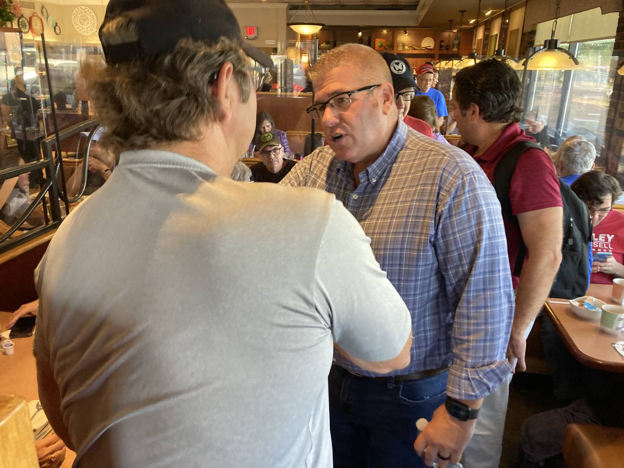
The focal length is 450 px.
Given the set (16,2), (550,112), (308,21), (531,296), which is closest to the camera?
(531,296)

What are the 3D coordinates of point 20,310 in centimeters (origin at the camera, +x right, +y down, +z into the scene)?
(-114, 30, 176)

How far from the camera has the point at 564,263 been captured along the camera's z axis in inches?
88.9

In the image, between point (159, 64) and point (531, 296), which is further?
point (531, 296)

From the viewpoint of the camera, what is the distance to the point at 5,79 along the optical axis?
2363 millimetres

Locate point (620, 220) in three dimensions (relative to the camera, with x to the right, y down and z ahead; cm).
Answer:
(195, -9, 285)

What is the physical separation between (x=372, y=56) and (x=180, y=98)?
2.64 ft

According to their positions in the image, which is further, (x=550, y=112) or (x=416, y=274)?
(x=550, y=112)

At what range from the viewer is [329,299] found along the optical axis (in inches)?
23.4

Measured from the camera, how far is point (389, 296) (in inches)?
26.4

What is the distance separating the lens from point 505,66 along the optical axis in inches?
76.4

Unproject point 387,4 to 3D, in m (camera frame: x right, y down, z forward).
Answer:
(1.83, -5.60, 11.01)

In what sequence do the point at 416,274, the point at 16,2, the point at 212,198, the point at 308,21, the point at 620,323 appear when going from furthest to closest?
the point at 308,21 → the point at 16,2 → the point at 620,323 → the point at 416,274 → the point at 212,198

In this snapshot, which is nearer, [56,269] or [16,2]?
[56,269]

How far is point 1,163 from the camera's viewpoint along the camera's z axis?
234 cm

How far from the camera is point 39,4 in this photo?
16.9 ft

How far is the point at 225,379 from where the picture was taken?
1.88 ft

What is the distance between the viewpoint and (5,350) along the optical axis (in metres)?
1.53

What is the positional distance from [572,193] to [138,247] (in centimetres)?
208

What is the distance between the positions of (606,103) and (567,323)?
3692 mm

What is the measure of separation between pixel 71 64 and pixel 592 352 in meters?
3.79

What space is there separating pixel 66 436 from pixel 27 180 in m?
2.16

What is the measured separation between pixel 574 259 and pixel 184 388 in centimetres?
221
